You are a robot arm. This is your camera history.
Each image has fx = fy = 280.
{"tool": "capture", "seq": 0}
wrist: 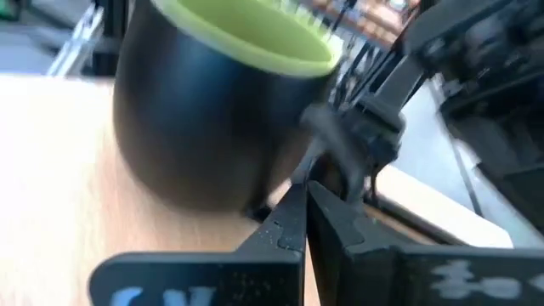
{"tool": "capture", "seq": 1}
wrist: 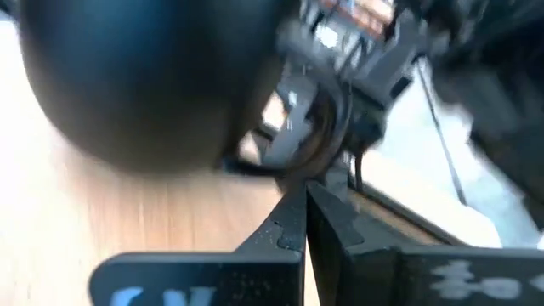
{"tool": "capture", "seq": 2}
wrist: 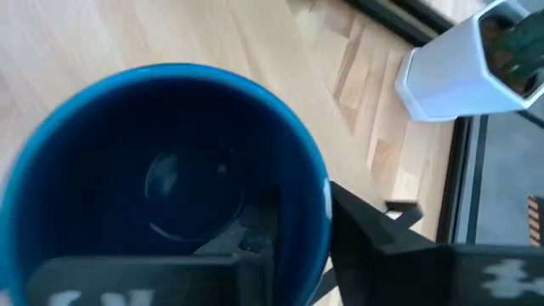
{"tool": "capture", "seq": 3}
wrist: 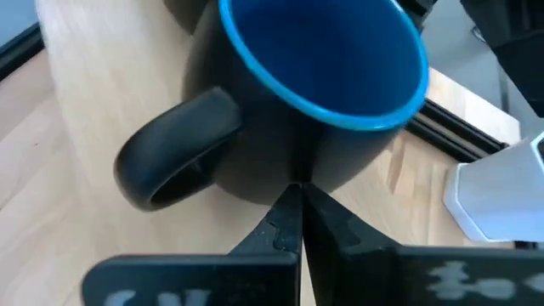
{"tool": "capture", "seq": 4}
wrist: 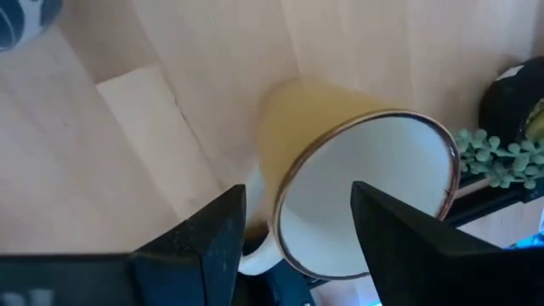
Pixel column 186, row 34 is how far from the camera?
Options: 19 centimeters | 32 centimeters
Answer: 19 centimeters
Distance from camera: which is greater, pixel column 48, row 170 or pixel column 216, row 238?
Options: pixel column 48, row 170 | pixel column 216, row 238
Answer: pixel column 48, row 170
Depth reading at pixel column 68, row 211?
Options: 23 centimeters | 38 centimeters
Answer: 23 centimeters
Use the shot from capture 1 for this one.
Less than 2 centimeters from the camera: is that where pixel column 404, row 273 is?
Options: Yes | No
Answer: No
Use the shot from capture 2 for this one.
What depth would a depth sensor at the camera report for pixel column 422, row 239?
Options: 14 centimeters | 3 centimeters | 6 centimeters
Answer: 6 centimeters
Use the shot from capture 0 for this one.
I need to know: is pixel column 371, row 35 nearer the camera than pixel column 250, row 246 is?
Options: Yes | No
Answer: No
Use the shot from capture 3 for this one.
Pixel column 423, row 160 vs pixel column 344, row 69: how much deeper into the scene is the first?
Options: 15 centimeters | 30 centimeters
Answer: 30 centimeters
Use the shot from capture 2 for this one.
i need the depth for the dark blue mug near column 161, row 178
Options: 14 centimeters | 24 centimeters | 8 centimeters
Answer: 14 centimeters
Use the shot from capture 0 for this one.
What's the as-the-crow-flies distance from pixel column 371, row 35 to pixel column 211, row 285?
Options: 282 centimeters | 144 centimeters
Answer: 144 centimeters
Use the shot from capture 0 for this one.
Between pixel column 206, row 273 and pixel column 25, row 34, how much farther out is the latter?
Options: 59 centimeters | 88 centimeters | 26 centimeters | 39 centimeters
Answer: 39 centimeters
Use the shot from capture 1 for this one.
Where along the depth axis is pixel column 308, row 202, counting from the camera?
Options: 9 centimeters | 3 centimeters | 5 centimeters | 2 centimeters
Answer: 9 centimeters
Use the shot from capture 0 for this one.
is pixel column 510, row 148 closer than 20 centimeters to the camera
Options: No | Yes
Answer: Yes
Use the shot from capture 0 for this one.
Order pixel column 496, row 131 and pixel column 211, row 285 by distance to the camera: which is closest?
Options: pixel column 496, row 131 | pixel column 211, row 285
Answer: pixel column 211, row 285
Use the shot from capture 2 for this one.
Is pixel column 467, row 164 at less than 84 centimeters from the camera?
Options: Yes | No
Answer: Yes
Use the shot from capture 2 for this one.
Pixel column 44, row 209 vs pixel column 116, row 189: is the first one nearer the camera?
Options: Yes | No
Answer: Yes
